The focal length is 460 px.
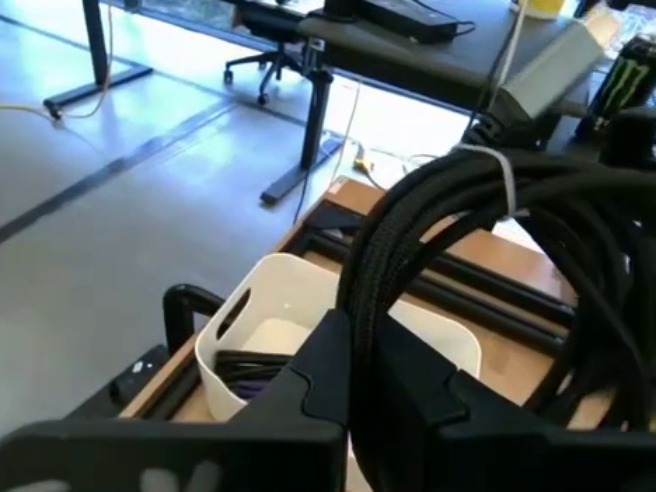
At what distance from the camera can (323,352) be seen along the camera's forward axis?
80mm

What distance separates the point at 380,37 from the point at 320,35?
3.80 inches

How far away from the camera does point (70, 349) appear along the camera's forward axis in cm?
133.5

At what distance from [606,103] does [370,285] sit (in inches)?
29.64

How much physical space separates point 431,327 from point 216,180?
192.5 centimetres

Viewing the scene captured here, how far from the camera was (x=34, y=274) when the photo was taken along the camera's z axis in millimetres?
1534

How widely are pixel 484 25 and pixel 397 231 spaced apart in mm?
855

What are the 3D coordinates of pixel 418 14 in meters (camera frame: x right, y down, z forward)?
(0.147, -0.380, 0.757)

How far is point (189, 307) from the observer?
0.414 meters

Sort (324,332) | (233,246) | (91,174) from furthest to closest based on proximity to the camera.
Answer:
(91,174) → (233,246) → (324,332)

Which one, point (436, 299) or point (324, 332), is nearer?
point (324, 332)

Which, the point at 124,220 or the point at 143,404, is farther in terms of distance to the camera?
the point at 124,220

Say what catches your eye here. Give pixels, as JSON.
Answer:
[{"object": "black coiled cable", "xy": [520, 261]}]

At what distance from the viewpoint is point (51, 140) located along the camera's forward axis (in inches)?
86.05

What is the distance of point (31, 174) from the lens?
1954 millimetres

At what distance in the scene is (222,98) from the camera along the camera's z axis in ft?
9.227

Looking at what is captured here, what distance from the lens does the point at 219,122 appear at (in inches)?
101.53

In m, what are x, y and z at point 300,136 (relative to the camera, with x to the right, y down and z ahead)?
(-0.159, -0.617, 2.570)
